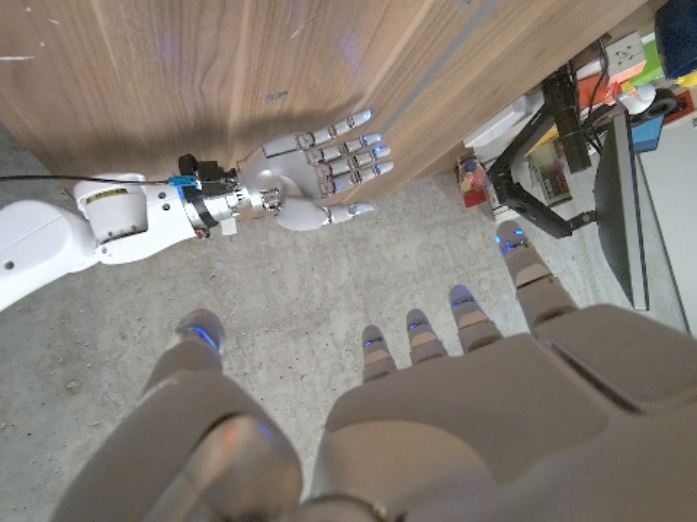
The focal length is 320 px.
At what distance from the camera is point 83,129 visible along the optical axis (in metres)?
0.37

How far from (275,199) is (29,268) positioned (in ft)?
0.86

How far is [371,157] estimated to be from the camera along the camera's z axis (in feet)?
1.65

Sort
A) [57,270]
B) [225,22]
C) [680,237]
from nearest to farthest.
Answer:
[225,22] → [57,270] → [680,237]

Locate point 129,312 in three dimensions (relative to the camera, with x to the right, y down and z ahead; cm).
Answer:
(-47.8, 10.6, 72.4)

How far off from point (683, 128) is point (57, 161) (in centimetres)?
249.0

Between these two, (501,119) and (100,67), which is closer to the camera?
(100,67)

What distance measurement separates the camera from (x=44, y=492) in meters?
0.62

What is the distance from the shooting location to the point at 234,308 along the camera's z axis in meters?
0.81

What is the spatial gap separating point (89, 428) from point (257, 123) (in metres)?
0.66

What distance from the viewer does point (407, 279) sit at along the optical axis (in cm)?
103.2

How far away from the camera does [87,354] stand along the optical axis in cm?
68.2

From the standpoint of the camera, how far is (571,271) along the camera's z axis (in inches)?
54.57

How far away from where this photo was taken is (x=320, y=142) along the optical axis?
46.3cm

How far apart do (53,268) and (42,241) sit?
29 millimetres

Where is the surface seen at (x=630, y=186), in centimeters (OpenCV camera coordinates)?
(55.6, -13.4, 61.6)

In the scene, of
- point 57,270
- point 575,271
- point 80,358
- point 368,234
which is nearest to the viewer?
point 57,270

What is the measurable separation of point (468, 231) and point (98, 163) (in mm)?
1069

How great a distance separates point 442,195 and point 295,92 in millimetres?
858

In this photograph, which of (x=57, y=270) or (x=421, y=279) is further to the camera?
(x=421, y=279)

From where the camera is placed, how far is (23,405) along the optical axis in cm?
63.1

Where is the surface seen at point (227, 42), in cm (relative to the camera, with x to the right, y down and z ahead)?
(-11.0, -18.4, 31.0)
